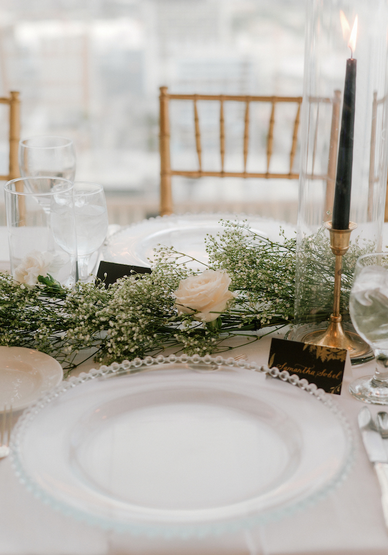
Q: What's the depth of the clear drinking glass at pixel (42, 229) in this frame?
A: 108.3 cm
Q: Distance of point (241, 477) from the lens?
A: 82.3 cm
Q: i need the depth for the gold candlestick holder at pixel (335, 318)
A: 102.6 cm
